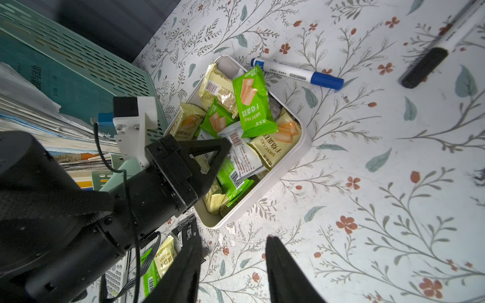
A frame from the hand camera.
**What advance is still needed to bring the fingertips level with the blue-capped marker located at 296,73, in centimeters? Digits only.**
20.1

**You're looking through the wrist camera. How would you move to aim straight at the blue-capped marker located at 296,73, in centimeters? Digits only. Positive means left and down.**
[-8.6, -6.9]

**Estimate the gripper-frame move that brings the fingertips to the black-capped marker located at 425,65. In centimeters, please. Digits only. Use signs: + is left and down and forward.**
[-19.7, -8.1, 13.4]

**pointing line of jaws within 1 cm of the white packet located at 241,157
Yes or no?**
No.

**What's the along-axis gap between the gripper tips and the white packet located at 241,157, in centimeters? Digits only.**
13.8

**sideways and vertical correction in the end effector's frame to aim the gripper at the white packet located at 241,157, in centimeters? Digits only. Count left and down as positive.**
[-0.6, 2.5]

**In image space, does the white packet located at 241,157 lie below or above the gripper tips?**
Above.

